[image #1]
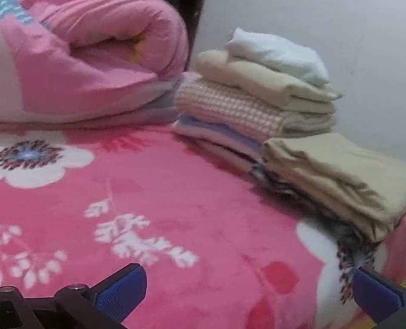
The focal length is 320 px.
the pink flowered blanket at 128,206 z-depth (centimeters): 42.2
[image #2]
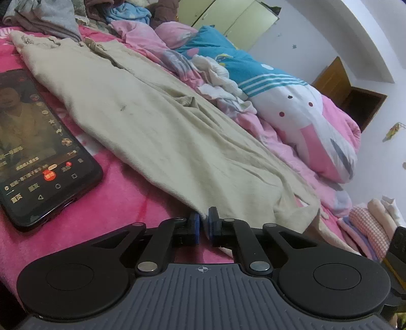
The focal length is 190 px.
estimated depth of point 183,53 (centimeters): 80.0
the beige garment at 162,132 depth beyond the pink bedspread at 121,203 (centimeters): 9.4
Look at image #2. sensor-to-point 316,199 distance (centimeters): 58.9
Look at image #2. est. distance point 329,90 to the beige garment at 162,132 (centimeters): 270.7
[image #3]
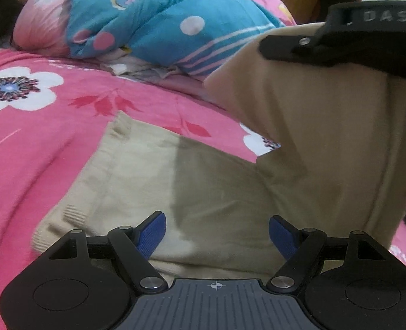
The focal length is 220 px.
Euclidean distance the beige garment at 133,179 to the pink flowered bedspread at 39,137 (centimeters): 14.7
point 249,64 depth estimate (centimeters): 15.1
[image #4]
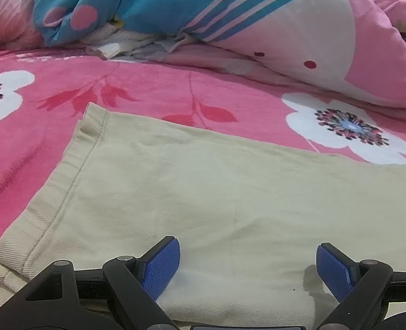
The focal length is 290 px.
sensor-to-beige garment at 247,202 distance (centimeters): 19.4
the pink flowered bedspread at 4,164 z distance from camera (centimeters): 21.5
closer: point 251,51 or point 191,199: point 191,199
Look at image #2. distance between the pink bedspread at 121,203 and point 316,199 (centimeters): 66.5
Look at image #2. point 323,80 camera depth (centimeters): 195.5
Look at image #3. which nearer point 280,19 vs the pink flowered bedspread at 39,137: pink flowered bedspread at 39,137
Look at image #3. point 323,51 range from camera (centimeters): 8.8
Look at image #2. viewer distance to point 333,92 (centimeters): 204.0
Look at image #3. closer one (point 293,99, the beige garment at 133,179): point 293,99
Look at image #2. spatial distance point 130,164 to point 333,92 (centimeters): 285.3
